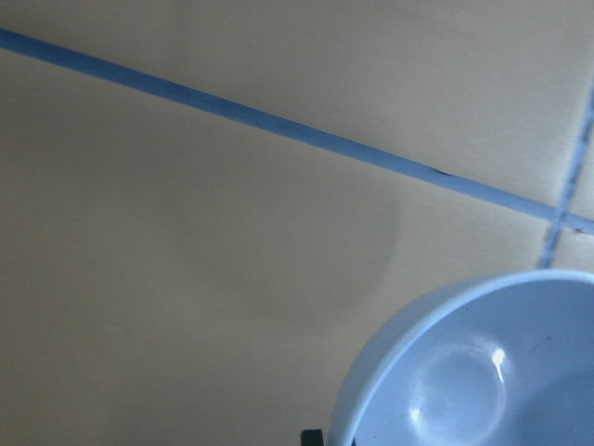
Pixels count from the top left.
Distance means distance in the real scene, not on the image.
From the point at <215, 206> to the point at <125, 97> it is 7.5 cm.
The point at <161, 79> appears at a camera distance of 23.3 cm.
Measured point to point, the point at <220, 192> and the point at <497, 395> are 17.3 cm apart.
